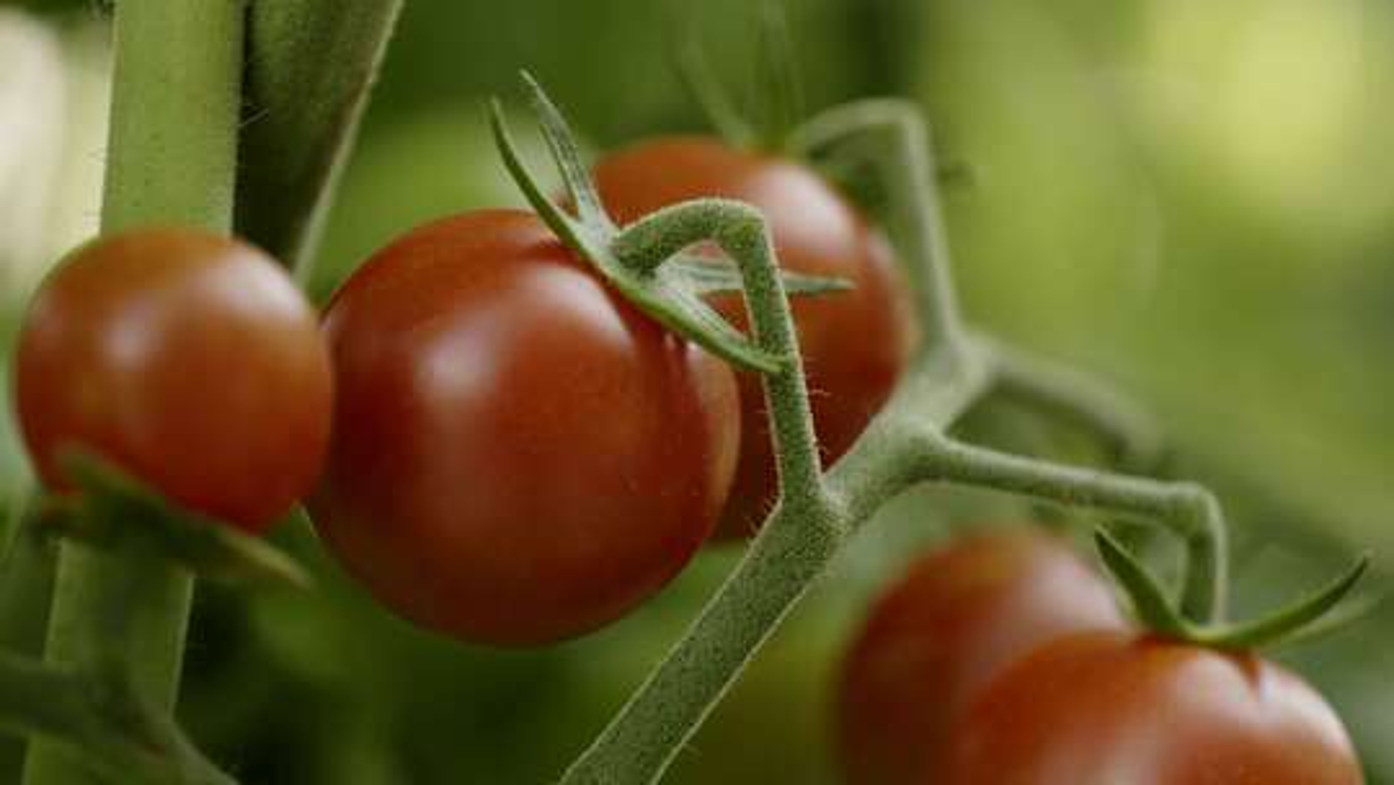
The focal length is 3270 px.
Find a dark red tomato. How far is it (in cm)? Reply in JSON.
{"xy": [515, 435], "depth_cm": 21.6}
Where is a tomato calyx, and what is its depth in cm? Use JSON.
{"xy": [636, 267], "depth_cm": 22.2}
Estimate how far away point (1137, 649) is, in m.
0.248
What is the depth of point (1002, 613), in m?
0.292
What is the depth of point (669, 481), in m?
0.221
